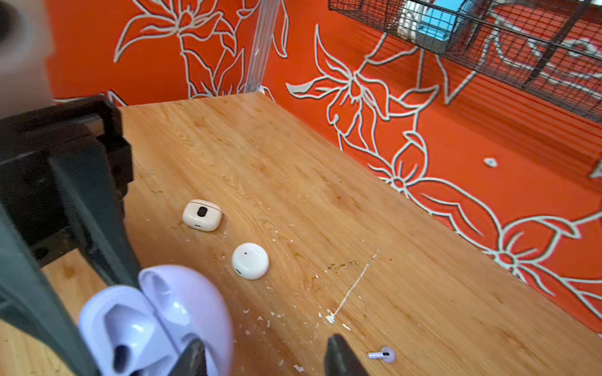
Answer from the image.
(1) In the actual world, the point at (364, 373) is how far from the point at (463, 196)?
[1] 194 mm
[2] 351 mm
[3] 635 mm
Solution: 3
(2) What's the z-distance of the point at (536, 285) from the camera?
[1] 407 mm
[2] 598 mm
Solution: 2
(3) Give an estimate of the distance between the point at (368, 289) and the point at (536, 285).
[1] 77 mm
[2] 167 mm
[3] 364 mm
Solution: 3
